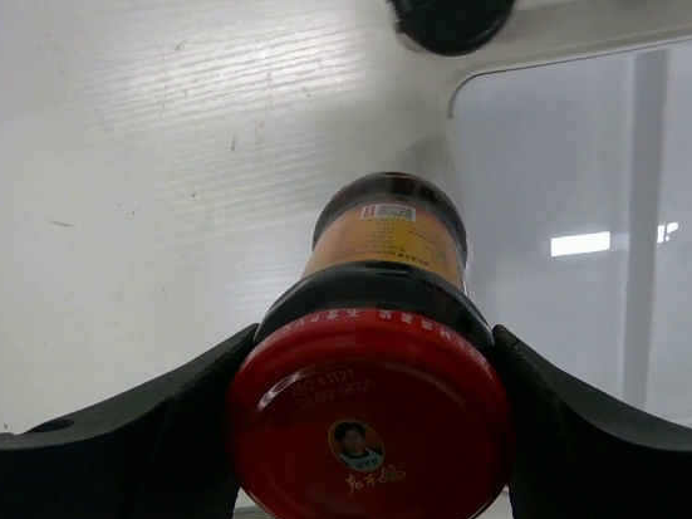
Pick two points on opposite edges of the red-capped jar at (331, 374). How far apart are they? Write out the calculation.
True size ≈ 6.1 cm
Opposite edges: (228, 401), (490, 335)
Size in the image = √((490 − 228)² + (401 − 335)²) = 270 px
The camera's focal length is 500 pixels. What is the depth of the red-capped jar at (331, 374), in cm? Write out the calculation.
Depth = focal length × true size / size in the image = 500 × 6.1 / 270 = 11.3 cm
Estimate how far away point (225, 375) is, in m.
0.11
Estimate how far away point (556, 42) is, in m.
0.25
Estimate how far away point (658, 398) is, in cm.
34.4
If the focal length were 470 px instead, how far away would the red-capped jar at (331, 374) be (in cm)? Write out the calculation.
Depth = focal length × true size / size in the image = 470 × 6.1 / 270 = 10.6 cm
